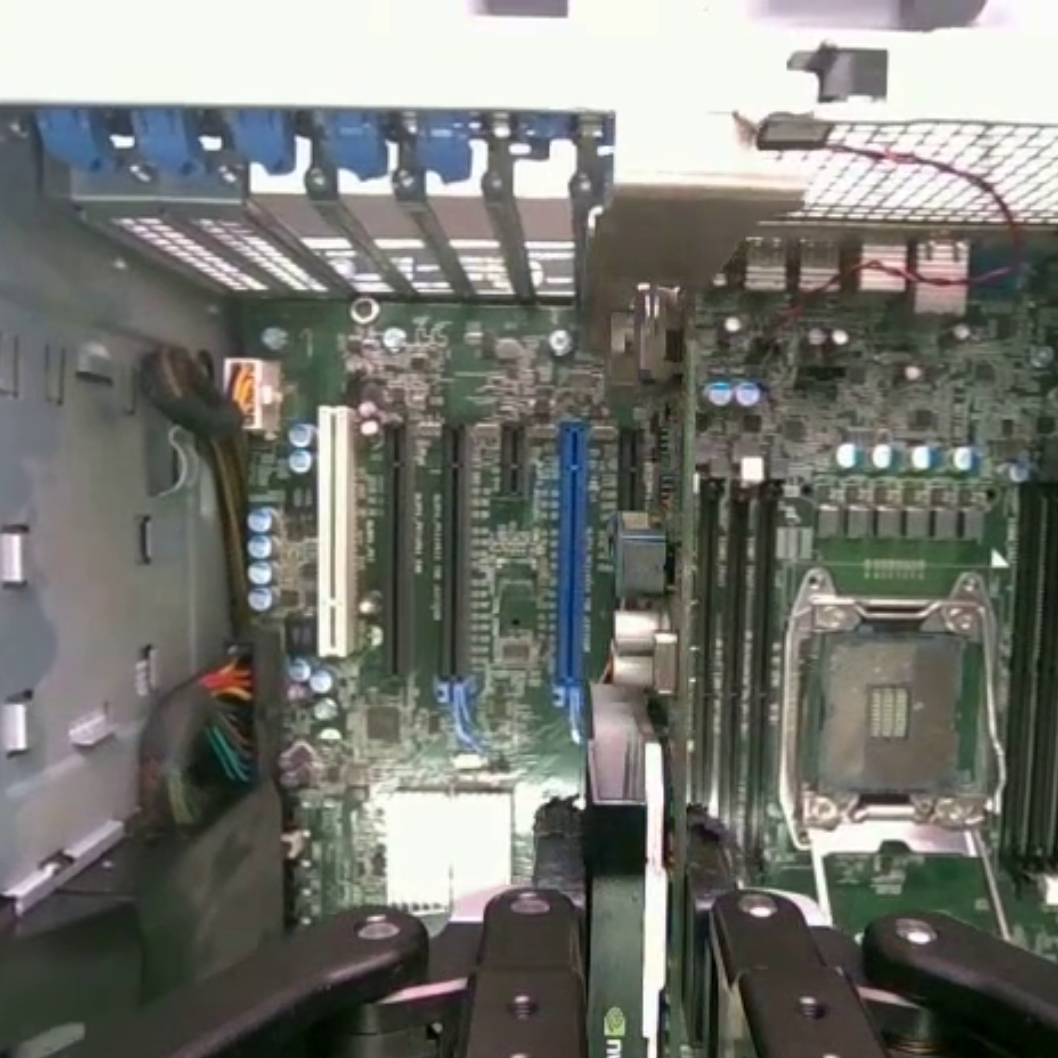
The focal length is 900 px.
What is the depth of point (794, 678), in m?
0.323
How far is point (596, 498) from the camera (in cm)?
31.8
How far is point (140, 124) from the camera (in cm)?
19.0
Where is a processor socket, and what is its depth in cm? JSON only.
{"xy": [888, 705], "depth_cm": 32.3}
